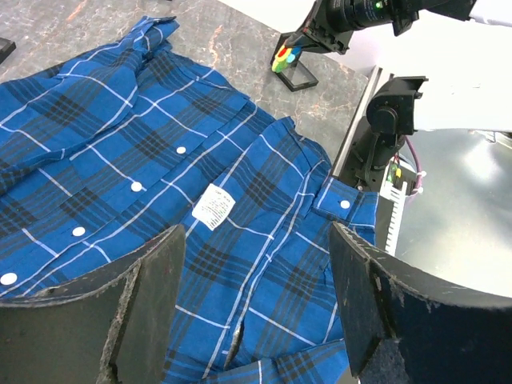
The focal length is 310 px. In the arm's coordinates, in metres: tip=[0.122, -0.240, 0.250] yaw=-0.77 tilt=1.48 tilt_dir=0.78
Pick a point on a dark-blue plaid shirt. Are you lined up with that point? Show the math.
Dark-blue plaid shirt: pixel (129, 114)
Going straight down, the gripper lands at: (208, 328)
Gap right in the picture ≈ -0.146 m
Gap up in the picture ≈ 0.291 m
Picture right, in the arm's axes = (cos(yaw), sin(yaw)) = (cos(-0.77), sin(-0.77)) = (0.718, -0.696)
Picture up, in the arm's axes = (-sin(yaw), cos(yaw)) = (0.696, 0.718)
Move = gap right × picture right + gap up × picture up = -0.146 × (0.718, -0.696) + 0.291 × (0.696, 0.718) = (0.098, 0.311) m
Target = tip + move = (0.122, -0.240) + (0.098, 0.311) = (0.220, 0.071) m
Length of the move = √(0.098² + 0.311²) = 0.326 m
Lined up (within 0.02 m)? 0.326 ≥ 0.02, so no
